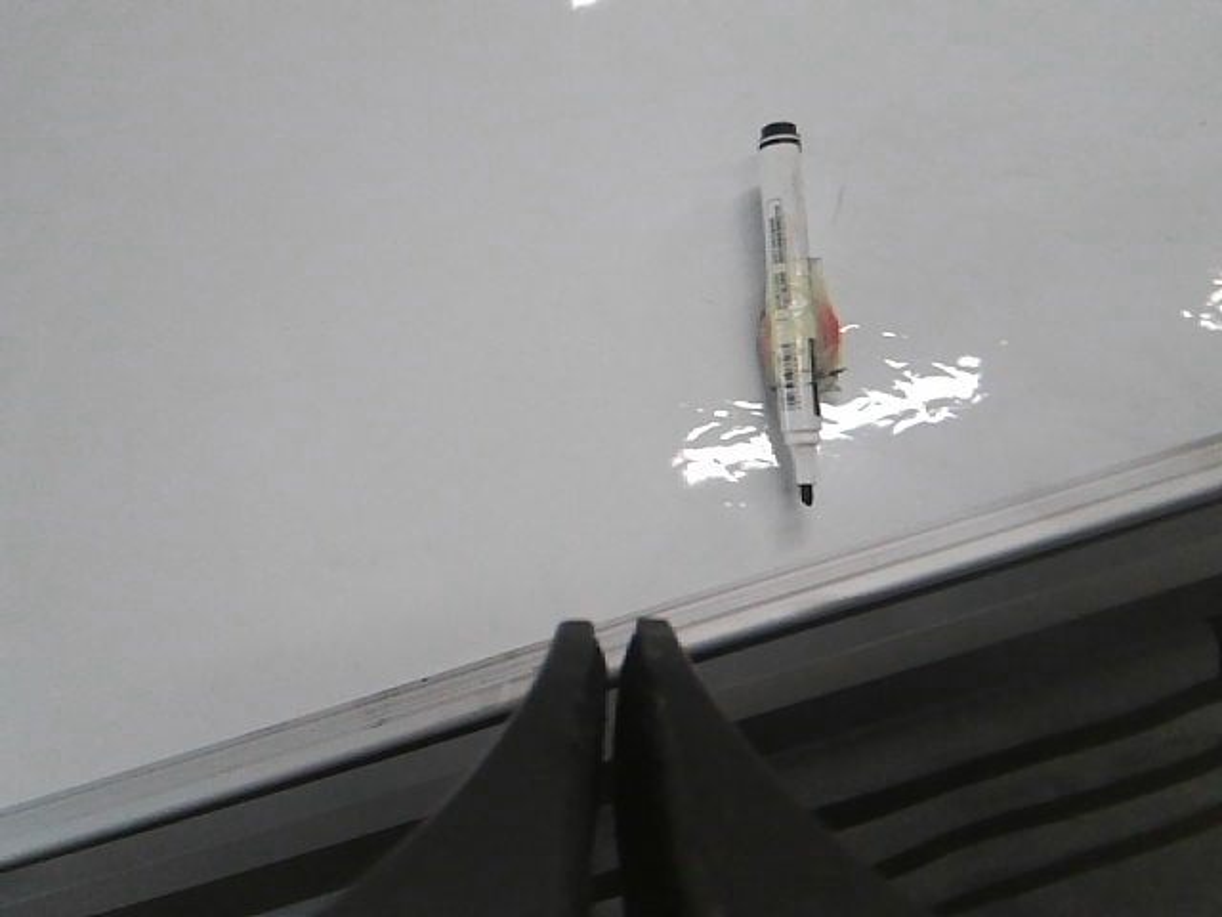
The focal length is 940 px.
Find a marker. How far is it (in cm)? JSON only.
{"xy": [791, 319], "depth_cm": 33.6}
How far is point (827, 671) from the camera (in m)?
0.37
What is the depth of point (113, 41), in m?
0.38
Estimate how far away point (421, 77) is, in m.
0.38
